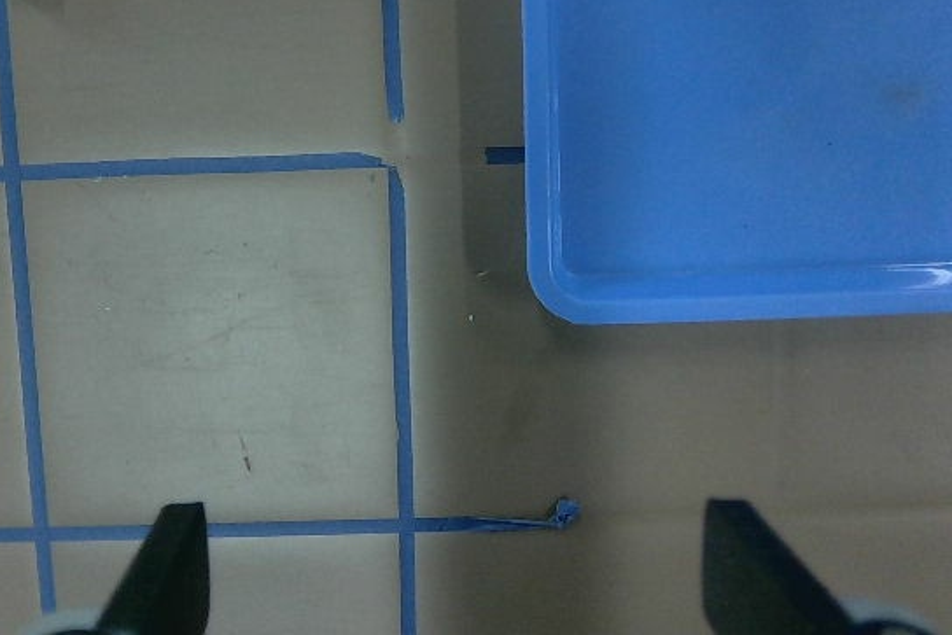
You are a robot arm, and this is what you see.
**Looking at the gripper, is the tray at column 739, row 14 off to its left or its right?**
right

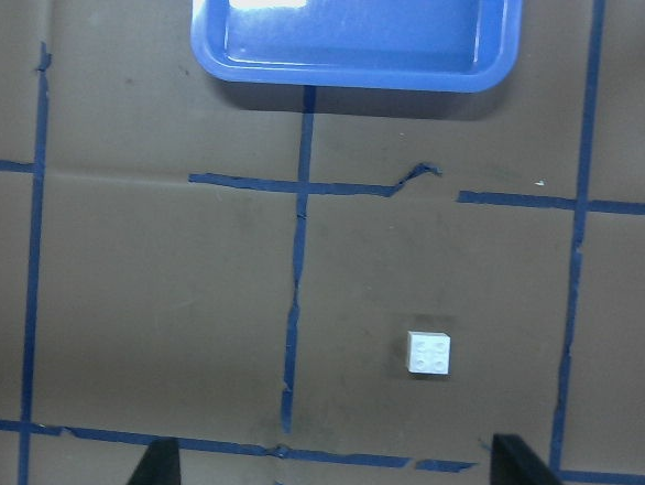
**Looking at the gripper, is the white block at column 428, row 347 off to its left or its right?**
right

